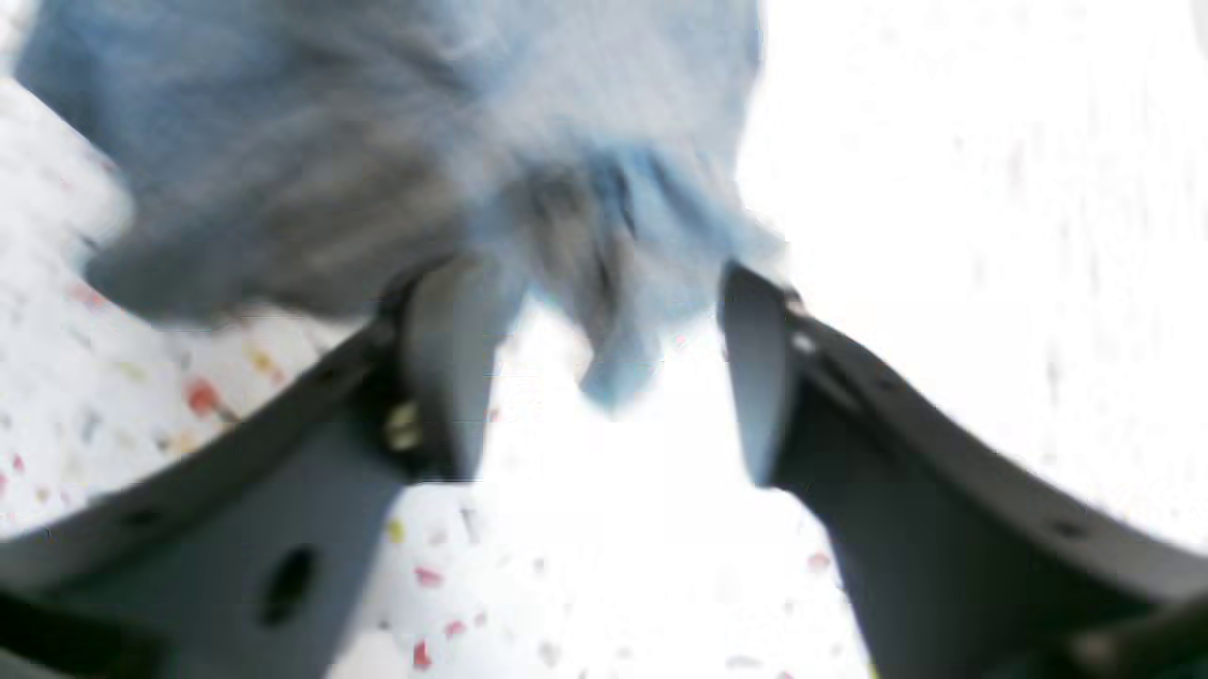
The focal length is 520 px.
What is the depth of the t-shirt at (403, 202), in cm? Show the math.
Physical span ≈ 28.0 cm
Edges: (133, 202), (740, 202)
Span in pixels = 740 - 133 = 607 px
Depth = focal length * physical span / span in pixels = 520 * 28.0 / 607 = 24.0 cm
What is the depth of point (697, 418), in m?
0.26
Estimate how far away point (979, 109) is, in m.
0.28
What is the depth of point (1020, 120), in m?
0.28
